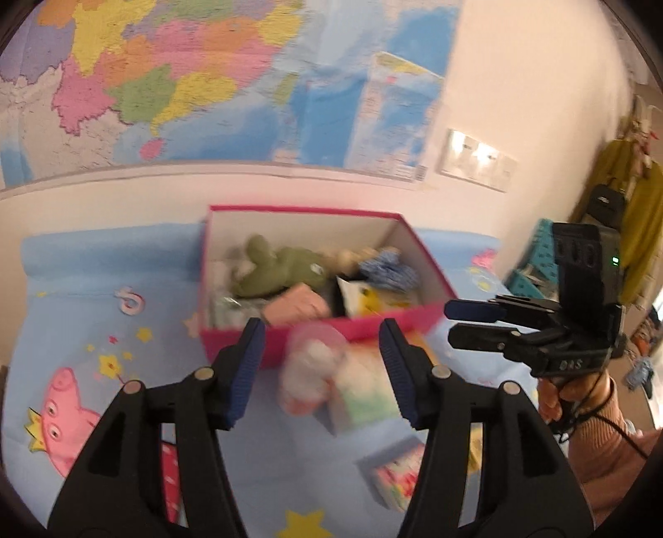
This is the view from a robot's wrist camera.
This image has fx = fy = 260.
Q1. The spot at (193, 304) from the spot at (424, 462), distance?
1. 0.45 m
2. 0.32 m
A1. 2

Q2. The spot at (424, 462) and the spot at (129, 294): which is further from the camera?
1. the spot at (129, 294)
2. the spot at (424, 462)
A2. 1

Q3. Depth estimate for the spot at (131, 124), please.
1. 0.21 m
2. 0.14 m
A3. 1

